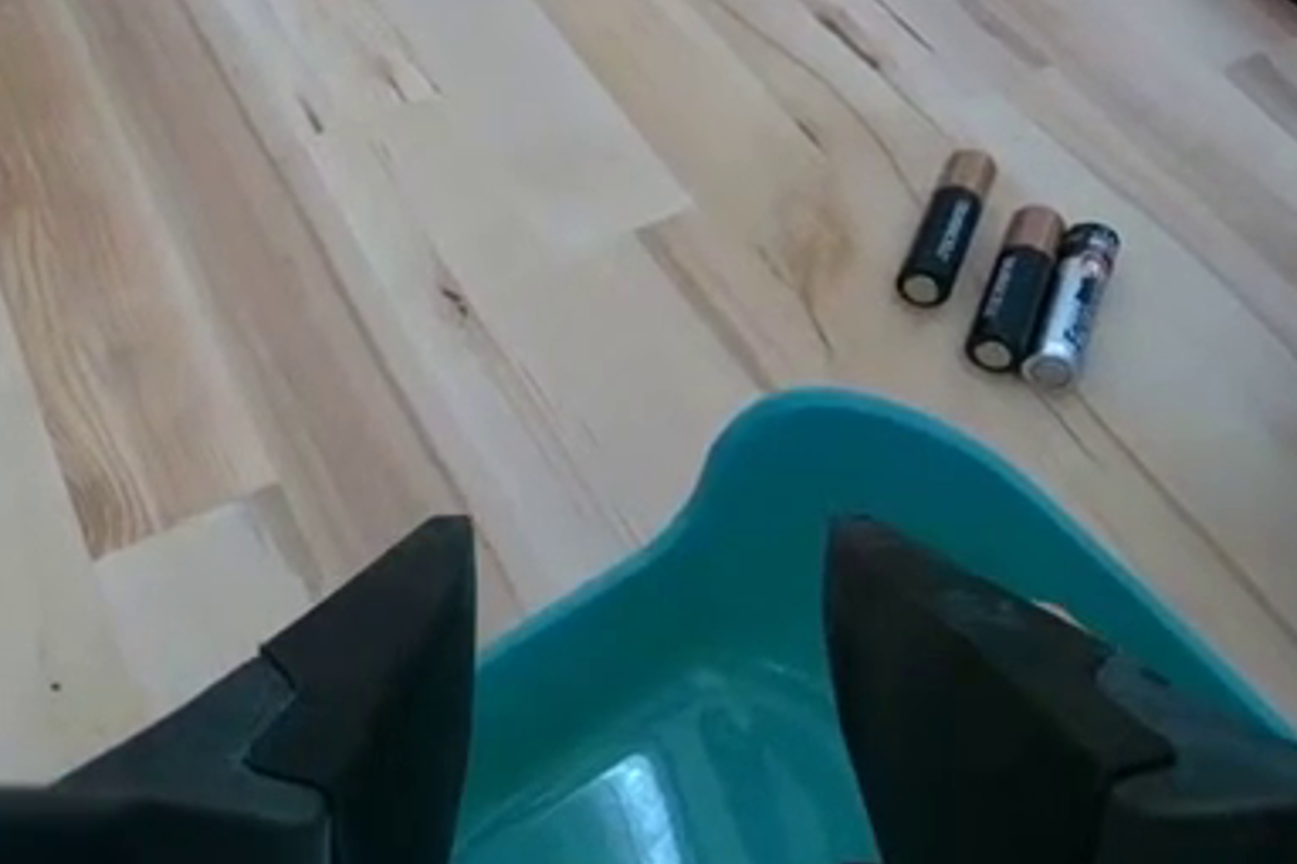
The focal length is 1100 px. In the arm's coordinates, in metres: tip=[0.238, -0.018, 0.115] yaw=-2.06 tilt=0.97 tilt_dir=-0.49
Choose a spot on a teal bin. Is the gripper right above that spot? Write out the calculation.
Teal bin: at (662, 801)
Going straight down, the gripper lands at: (596, 841)
Gap right in the image ≈ 0.013 m
Gap up in the image ≈ 0.007 m
Image right, in the arm's axes = (cos(yaw), sin(yaw)) = (cos(-2.06), sin(-2.06)) = (-0.470, -0.883)
Image up, in the arm's axes = (-sin(yaw), cos(yaw)) = (0.883, -0.470)
Move = gap right × image right + gap up × image up = 0.013 × (-0.470, -0.883) + 0.007 × (0.883, -0.470) = (0.000, -0.015) m
Target = tip + move = (0.238, -0.018) + (0.000, -0.015) = (0.238, -0.033) m
Length of the move = √(0.000² + (-0.015)²) = 0.015 m
Lined up (within 0.02 m)? 0.015 < 0.02, so yes
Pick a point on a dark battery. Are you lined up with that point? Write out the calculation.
Dark battery: at (1014, 299)
Going straight down, the gripper lands at: (596, 841)
Gap right in the image ≈ 0.106 m
Gap up in the image ≈ 0.123 m
Image right, in the arm's axes = (cos(yaw), sin(yaw)) = (cos(-2.06), sin(-2.06)) = (-0.470, -0.883)
Image up, in the arm's axes = (-sin(yaw), cos(yaw)) = (0.883, -0.470)
Move = gap right × image right + gap up × image up = 0.106 × (-0.470, -0.883) + 0.123 × (0.883, -0.470) = (0.059, -0.151) m
Target = tip + move = (0.238, -0.018) + (0.059, -0.151) = (0.297, -0.169) m
Length of the move = √(0.059² + (-0.151)²) = 0.162 m
Lined up (within 0.02 m)? 0.162 ≥ 0.02, so no
